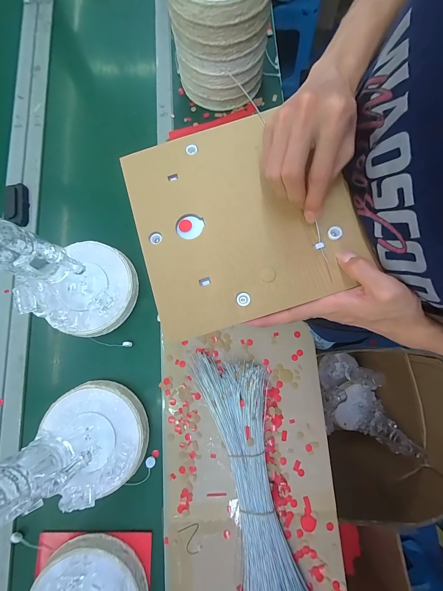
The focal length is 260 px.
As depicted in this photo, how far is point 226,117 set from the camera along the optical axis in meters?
0.67

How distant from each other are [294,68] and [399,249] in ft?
5.09

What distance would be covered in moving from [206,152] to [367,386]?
1.09 m

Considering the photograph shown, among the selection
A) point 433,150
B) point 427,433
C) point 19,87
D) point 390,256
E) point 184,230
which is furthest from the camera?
point 427,433

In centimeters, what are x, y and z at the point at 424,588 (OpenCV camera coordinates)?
(76.1, 109.6, 96.0)

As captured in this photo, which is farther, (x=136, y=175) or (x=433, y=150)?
(x=136, y=175)

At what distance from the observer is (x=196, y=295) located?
0.25 m

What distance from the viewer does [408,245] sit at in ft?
0.66

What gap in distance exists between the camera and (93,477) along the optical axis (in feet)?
1.53

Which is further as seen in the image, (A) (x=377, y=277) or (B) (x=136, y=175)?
(B) (x=136, y=175)

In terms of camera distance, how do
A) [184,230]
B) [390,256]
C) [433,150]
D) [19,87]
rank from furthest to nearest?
[19,87], [184,230], [390,256], [433,150]

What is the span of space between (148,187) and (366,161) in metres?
0.21

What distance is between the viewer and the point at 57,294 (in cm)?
53.5

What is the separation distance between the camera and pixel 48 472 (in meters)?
0.34

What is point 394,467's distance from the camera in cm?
87.8

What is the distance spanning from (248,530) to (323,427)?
23.6cm

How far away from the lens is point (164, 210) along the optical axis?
27.2 cm

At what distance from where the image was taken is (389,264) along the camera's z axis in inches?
8.81

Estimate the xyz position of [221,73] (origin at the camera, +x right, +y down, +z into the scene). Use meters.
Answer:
(0.000, -0.514, 0.594)

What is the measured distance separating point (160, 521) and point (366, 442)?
885mm

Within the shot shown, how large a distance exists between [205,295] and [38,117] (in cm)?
82.7

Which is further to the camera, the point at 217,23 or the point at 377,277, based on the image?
the point at 217,23

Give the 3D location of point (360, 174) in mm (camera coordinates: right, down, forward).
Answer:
(126, -109, 232)
